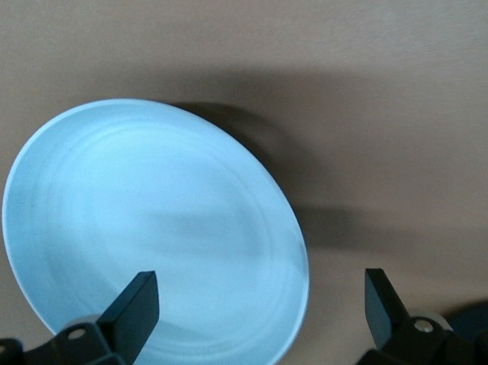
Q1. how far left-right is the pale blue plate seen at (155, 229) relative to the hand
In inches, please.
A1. 2.9 in to the left

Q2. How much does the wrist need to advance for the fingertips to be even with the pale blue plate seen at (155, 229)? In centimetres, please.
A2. 7.1 cm

